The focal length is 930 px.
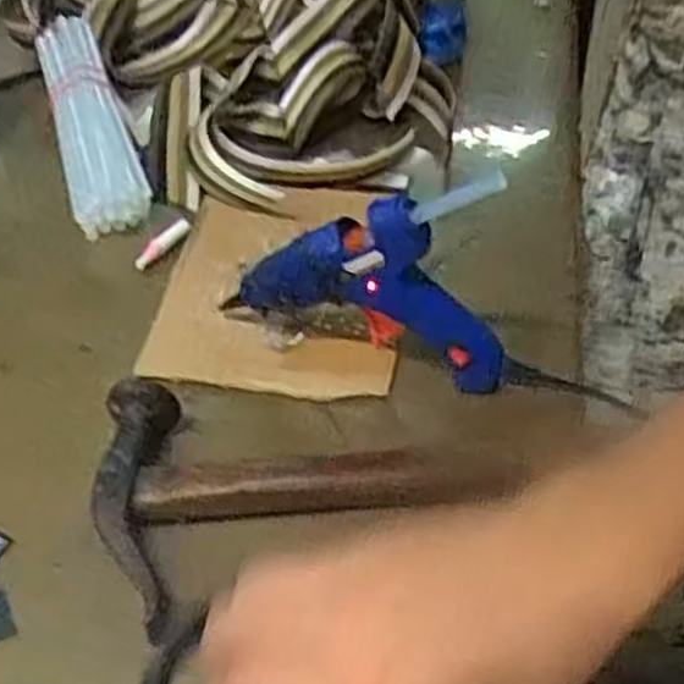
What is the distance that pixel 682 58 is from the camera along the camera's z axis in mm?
460

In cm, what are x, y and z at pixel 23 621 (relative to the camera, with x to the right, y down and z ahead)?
(-12.9, 11.4, 37.0)

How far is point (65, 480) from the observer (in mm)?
423

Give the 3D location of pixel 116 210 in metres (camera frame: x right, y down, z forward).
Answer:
(-0.125, -0.071, 0.543)

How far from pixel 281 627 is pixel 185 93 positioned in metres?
0.449

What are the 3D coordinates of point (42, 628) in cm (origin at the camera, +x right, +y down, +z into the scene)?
(-12.1, 11.6, 36.8)

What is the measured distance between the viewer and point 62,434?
1.458 feet

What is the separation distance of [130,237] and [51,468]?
0.175 metres

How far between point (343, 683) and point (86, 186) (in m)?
0.384

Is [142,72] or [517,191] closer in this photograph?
[517,191]

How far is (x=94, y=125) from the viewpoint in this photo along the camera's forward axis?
23.02 inches

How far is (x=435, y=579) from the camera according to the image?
256 millimetres

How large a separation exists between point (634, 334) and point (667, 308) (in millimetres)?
44

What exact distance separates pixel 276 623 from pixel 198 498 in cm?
13.4

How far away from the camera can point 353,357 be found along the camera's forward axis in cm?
47.8

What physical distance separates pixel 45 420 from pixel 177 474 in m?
0.089

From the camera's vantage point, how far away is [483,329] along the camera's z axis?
44.9 cm

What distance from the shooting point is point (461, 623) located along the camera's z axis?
0.816 feet

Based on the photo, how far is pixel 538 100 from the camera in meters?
0.854
